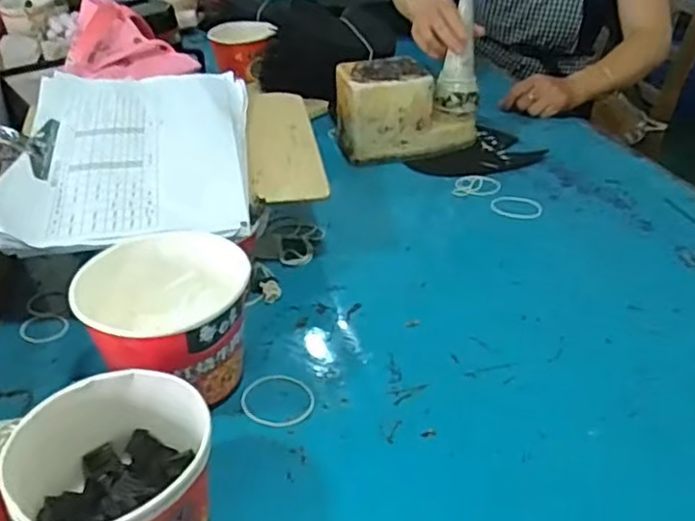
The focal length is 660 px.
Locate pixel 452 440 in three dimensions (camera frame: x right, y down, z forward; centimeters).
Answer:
(8.1, 13.8, 50.9)

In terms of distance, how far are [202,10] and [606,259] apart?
132.8 cm

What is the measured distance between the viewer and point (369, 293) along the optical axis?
0.673 meters

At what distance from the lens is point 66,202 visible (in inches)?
24.61

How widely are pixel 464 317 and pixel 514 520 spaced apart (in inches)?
8.74

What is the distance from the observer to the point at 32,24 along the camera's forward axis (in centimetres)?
138.7

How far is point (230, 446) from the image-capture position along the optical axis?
0.504m

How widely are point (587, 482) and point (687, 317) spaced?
241mm

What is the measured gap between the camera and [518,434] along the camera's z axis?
51.4 centimetres

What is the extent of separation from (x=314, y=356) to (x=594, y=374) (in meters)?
0.244

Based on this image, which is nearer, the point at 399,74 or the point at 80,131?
the point at 80,131

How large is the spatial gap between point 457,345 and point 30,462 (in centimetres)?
35.7

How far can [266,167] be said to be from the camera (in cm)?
69.7

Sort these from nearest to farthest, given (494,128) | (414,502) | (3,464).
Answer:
(3,464) < (414,502) < (494,128)

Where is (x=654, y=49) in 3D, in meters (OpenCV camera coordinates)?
(0.535, -0.367, 1.151)

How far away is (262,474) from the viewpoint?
1.593 feet

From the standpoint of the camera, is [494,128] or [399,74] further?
[494,128]

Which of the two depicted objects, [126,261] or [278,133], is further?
[278,133]

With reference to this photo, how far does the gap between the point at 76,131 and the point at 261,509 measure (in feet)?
1.566

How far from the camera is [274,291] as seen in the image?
26.04 inches

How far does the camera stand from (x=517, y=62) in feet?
4.758

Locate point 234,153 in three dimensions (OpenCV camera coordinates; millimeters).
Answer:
(-119, -112, 696)

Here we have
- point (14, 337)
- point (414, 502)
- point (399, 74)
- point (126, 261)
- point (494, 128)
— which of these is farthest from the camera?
point (494, 128)
